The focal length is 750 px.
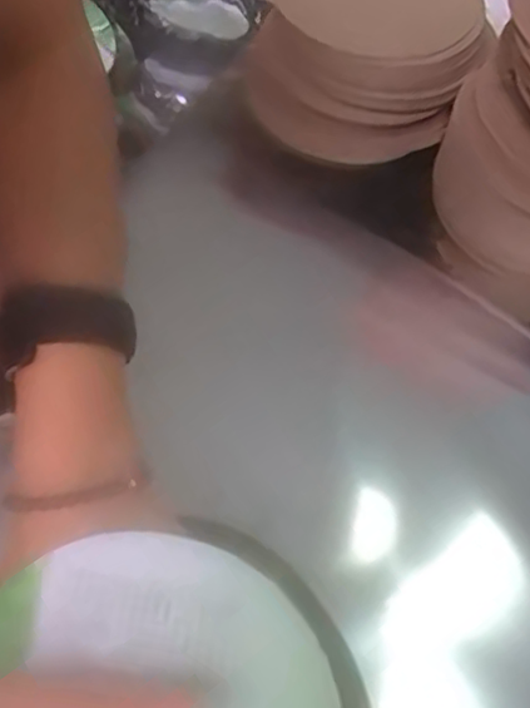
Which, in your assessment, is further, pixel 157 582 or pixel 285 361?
pixel 285 361

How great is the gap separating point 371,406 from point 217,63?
2.239ft

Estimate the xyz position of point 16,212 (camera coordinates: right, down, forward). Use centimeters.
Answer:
(-10.7, -6.1, 31.4)

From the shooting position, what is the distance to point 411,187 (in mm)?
515

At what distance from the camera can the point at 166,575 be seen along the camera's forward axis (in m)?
0.290

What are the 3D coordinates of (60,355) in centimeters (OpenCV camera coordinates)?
(-8.6, 0.1, 31.2)

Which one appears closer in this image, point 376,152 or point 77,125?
point 77,125

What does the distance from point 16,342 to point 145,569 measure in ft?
0.355

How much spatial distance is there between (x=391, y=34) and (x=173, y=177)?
169 millimetres

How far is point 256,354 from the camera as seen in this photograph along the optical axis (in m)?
0.529

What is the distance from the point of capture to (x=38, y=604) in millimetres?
282

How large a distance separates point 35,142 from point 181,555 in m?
0.180

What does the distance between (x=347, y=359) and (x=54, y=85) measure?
0.272m

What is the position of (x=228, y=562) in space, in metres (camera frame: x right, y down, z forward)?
(-0.014, 0.079, 0.290)

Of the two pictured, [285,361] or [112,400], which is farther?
[285,361]

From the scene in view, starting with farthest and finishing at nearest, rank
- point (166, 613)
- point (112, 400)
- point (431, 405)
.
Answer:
point (431, 405)
point (112, 400)
point (166, 613)

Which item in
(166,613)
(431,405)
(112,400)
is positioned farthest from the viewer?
(431,405)

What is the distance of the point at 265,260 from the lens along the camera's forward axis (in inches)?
19.97

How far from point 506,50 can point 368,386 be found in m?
0.221

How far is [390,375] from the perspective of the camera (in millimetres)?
496

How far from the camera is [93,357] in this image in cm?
31.8

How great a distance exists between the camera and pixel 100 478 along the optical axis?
1.017 feet

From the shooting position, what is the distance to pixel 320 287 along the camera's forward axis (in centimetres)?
50.2
